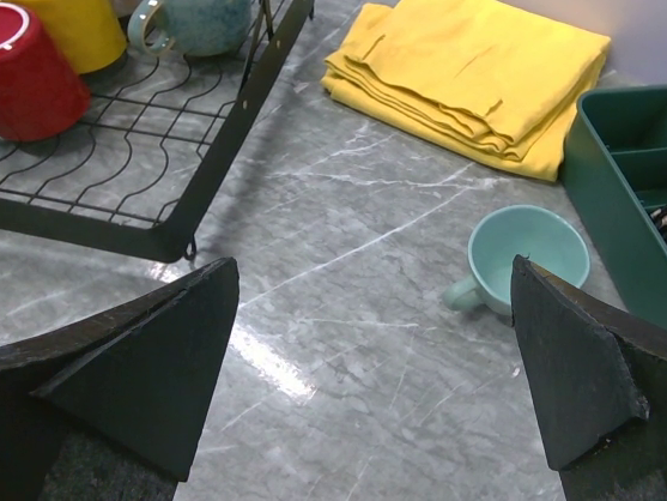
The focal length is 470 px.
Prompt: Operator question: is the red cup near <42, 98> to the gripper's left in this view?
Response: yes

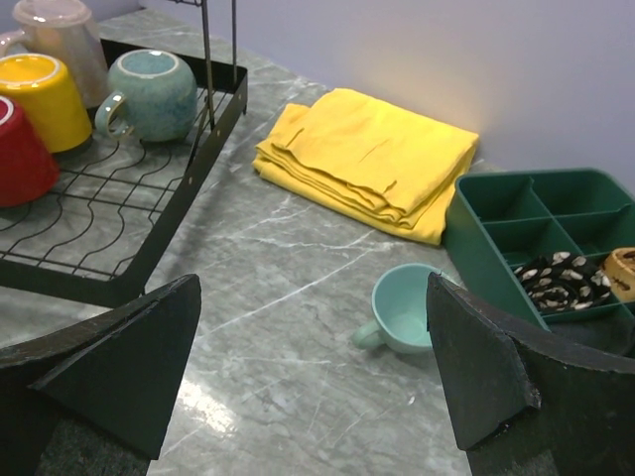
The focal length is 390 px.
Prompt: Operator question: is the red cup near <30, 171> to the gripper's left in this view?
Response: yes

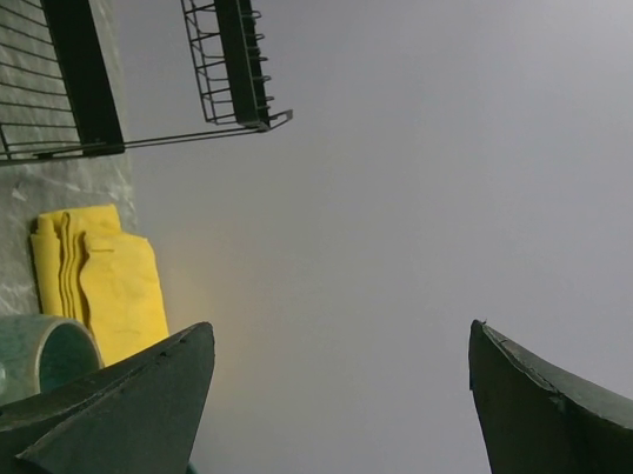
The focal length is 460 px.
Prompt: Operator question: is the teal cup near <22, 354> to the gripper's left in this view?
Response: yes

